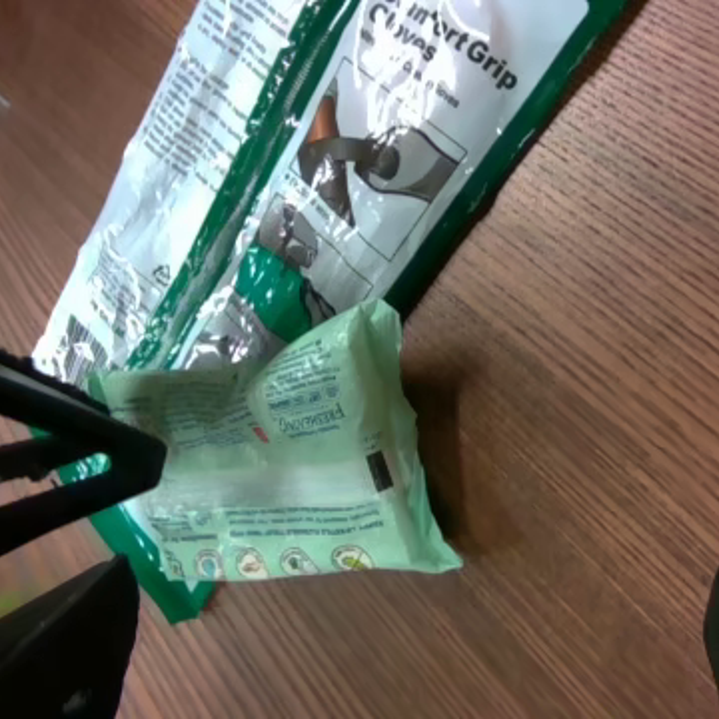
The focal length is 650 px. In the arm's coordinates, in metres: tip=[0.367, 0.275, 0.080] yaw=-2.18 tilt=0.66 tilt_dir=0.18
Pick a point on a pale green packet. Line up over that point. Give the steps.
Pale green packet: at (288, 498)
Spot straight below the gripper: (583, 493)
Gap right in the picture ≈ -0.078 m
Gap up in the picture ≈ -0.004 m
Picture right, in the arm's axes = (cos(yaw), sin(yaw)) = (cos(-2.18), sin(-2.18)) = (-0.572, -0.820)
Picture up, in the arm's axes = (-sin(yaw), cos(yaw)) = (0.820, -0.572)
Move = gap right × picture right + gap up × picture up = -0.078 × (-0.572, -0.820) + (-0.004) × (0.820, -0.572) = (0.041, 0.066) m
Goal = tip + move = (0.367, 0.275) + (0.041, 0.066) = (0.408, 0.341) m
Distance to move = √(0.041² + 0.066²) = 0.078 m
Lined up to begin with (within 0.02 m)? 0.078 ≥ 0.02, so no
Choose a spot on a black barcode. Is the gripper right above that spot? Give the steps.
Black barcode: at (82, 356)
Spot straight below the gripper: (583, 493)
Gap right in the picture ≈ -0.206 m
Gap up in the picture ≈ 0.038 m
Picture right, in the arm's axes = (cos(yaw), sin(yaw)) = (cos(-2.18), sin(-2.18)) = (-0.572, -0.820)
Picture up, in the arm's axes = (-sin(yaw), cos(yaw)) = (0.820, -0.572)
Move = gap right × picture right + gap up × picture up = -0.206 × (-0.572, -0.820) + 0.038 × (0.820, -0.572) = (0.149, 0.147) m
Goal = tip + move = (0.367, 0.275) + (0.149, 0.147) = (0.516, 0.422) m
Distance to move = √(0.149² + 0.147²) = 0.209 m
Lined up (within 0.02 m)? 0.209 ≥ 0.02, so no
